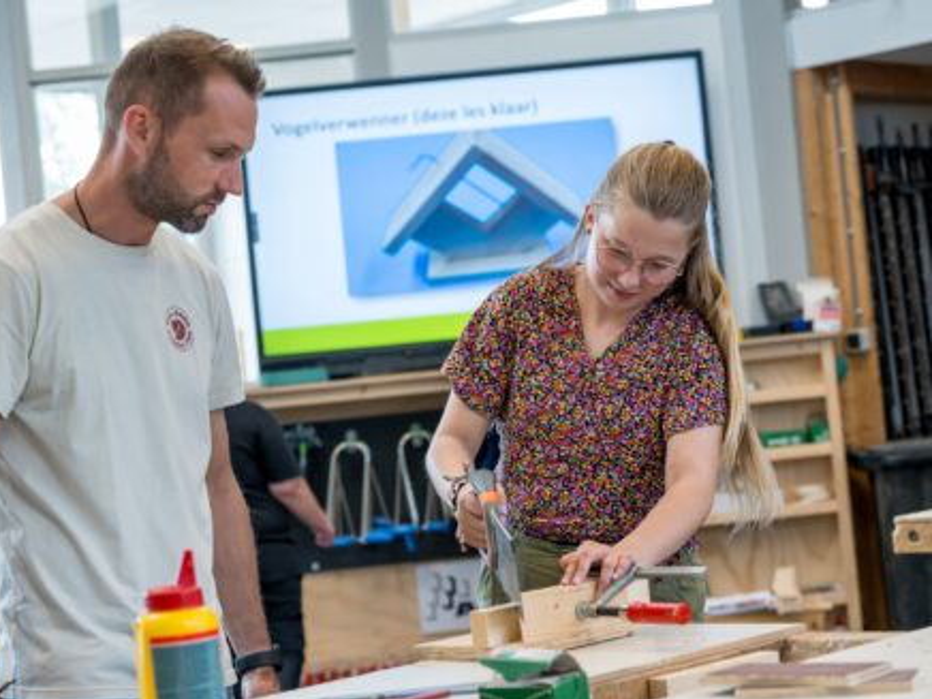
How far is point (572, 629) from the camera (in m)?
2.871
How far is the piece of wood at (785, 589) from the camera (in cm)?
669.5
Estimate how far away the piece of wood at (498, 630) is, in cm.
288.9
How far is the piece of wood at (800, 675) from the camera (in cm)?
236.1
